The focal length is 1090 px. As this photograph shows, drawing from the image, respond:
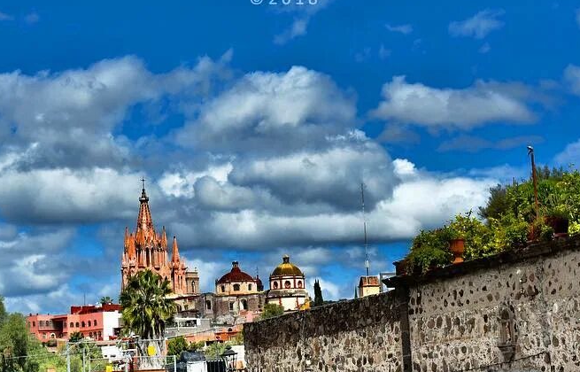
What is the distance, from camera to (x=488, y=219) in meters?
41.8

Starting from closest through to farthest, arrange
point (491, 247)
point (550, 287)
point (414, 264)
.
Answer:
point (550, 287), point (414, 264), point (491, 247)

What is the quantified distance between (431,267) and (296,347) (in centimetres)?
519

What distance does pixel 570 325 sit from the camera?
14.8 meters

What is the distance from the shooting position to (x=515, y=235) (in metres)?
31.3

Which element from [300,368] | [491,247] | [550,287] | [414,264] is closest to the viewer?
[550,287]

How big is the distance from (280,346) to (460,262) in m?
7.08

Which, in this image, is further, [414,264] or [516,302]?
[414,264]

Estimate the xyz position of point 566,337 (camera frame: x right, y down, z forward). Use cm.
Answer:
(375, 205, 1486)

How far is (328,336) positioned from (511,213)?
19842 mm

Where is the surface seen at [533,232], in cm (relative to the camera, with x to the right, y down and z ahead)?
(356, 68, 1595)

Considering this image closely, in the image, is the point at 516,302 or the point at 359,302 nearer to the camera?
the point at 516,302

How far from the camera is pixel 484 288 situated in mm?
16783

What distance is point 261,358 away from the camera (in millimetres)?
24094

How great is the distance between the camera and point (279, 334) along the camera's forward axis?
23294mm

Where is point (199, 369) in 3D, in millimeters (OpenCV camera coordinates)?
(-3102, 6306, 37394)

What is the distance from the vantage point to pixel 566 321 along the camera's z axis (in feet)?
48.8

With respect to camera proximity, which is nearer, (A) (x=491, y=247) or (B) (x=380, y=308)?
(B) (x=380, y=308)

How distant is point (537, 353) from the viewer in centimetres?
1548

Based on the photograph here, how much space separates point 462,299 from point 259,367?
7.98 meters

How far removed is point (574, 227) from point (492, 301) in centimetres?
897

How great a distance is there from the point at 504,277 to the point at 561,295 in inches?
56.7

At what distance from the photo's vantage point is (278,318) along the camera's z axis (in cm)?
2312
